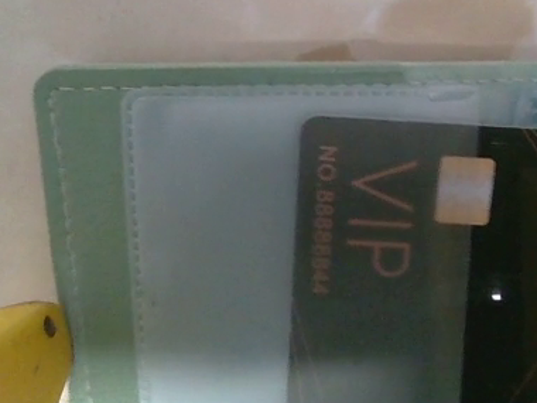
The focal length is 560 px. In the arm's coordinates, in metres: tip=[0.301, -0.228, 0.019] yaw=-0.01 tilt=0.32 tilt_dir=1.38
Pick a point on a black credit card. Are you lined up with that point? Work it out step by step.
Black credit card: pixel (461, 283)
Spot straight below the gripper: (342, 331)
Error right in the picture ~ 0.019 m
Error up in the picture ~ 0.009 m
Picture right, in the arm's axes = (cos(yaw), sin(yaw)) = (cos(-0.01), sin(-0.01)) = (1.000, -0.010)
Picture up, in the arm's axes = (-sin(yaw), cos(yaw)) = (0.010, 1.000)
Move = error right * picture right + error up * picture up = 0.019 * (1.000, -0.010) + 0.009 * (0.010, 1.000) = (0.019, 0.009) m
Goal = tip + move = (0.301, -0.228) + (0.019, 0.009) = (0.320, -0.219) m
Distance to move = sqrt(0.019**2 + 0.009**2) = 0.021 m
Lined up (within 0.02 m)? 0.021 >= 0.02, so no
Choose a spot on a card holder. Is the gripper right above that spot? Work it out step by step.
Card holder: pixel (81, 214)
Spot straight below the gripper: (342, 331)
Error right in the picture ~ -0.045 m
Error up in the picture ~ 0.020 m
Picture right, in the arm's axes = (cos(yaw), sin(yaw)) = (cos(-0.01), sin(-0.01)) = (1.000, -0.010)
Picture up, in the arm's axes = (-sin(yaw), cos(yaw)) = (0.010, 1.000)
Move = error right * picture right + error up * picture up = -0.045 * (1.000, -0.010) + 0.020 * (0.010, 1.000) = (-0.045, 0.020) m
Goal = tip + move = (0.301, -0.228) + (-0.045, 0.020) = (0.256, -0.208) m
Distance to move = sqrt((-0.045)**2 + 0.020**2) = 0.049 m
Lined up (within 0.02 m)? 0.049 >= 0.02, so no
